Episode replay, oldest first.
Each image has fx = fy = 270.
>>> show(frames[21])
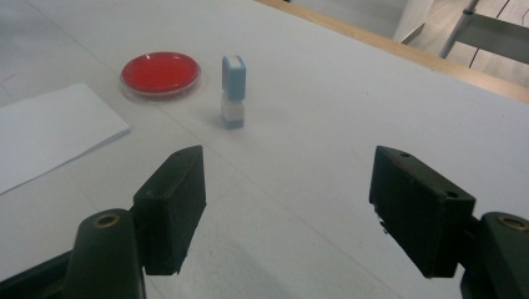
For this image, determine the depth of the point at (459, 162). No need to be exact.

238 millimeters.

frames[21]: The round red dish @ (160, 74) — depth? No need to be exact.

Looks like 279 millimeters.

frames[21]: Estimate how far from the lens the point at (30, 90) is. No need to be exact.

Roughly 267 millimeters from the viewpoint.

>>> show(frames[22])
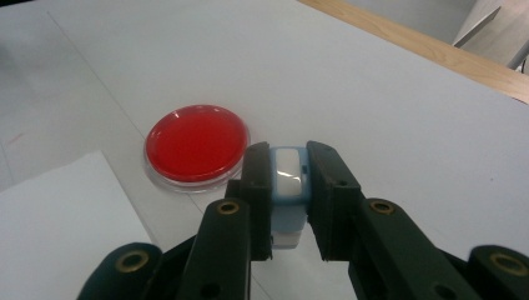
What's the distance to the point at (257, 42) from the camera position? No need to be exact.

Roughly 324 millimeters from the viewpoint.

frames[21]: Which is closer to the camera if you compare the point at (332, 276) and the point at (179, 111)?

The closer one is the point at (332, 276).

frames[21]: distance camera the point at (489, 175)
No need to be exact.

About 230 millimeters.

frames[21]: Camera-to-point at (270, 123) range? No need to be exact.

I'd estimate 255 millimeters.

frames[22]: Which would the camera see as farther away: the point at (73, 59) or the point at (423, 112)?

The point at (73, 59), I'd say.

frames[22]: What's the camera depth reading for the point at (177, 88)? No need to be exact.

About 267 millimeters.

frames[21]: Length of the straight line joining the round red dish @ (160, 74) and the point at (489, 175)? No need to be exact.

They're about 320 millimeters apart.

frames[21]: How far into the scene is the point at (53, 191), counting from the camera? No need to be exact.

About 189 millimeters from the camera.

